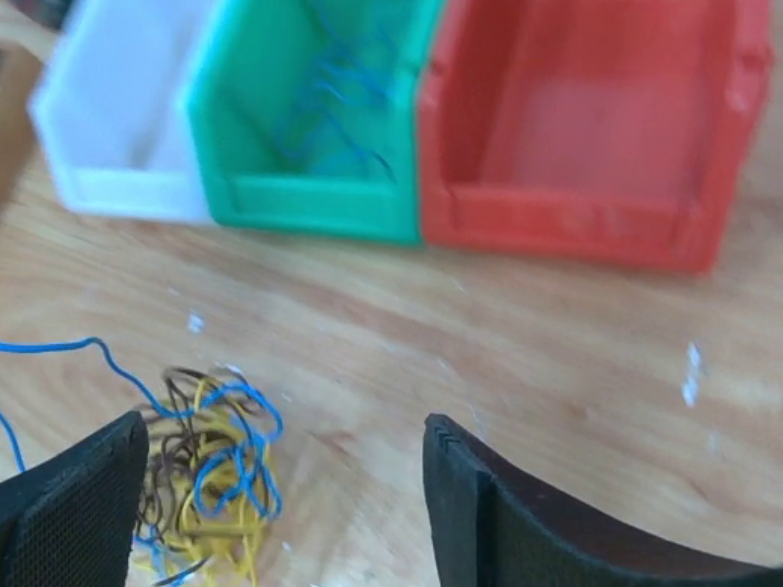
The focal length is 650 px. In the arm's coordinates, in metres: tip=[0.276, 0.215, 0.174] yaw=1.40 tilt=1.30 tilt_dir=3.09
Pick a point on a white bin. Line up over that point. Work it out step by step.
White bin: at (112, 95)
Going straight down, the gripper lands at: (444, 522)
Error right in the picture ~ -0.185 m
Error up in the picture ~ 0.274 m
Picture right, in the arm's axes = (cos(yaw), sin(yaw)) = (cos(1.40), sin(1.40)) = (0.170, 0.985)
Picture up, in the arm's axes = (-sin(yaw), cos(yaw)) = (-0.985, 0.170)
Move = error right * picture right + error up * picture up = -0.185 * (0.170, 0.985) + 0.274 * (-0.985, 0.170) = (-0.301, -0.136) m
Goal = tip + move = (0.276, 0.215) + (-0.301, -0.136) = (-0.025, 0.079) m
Length of the move = sqrt((-0.301)**2 + (-0.136)**2) = 0.330 m
Lined up to begin with (within 0.02 m)? 0.330 >= 0.02, so no
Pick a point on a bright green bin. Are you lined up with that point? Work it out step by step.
Bright green bin: at (302, 126)
Going straight down, the gripper lands at: (444, 522)
Error right in the picture ~ -0.065 m
Error up in the picture ~ 0.235 m
Picture right, in the arm's axes = (cos(yaw), sin(yaw)) = (cos(1.40), sin(1.40)) = (0.170, 0.985)
Picture up, in the arm's axes = (-sin(yaw), cos(yaw)) = (-0.985, 0.170)
Move = error right * picture right + error up * picture up = -0.065 * (0.170, 0.985) + 0.235 * (-0.985, 0.170) = (-0.243, -0.024) m
Goal = tip + move = (0.276, 0.215) + (-0.243, -0.024) = (0.033, 0.191) m
Length of the move = sqrt((-0.243)**2 + (-0.024)**2) = 0.244 m
Lined up (within 0.02 m)? 0.244 >= 0.02, so no
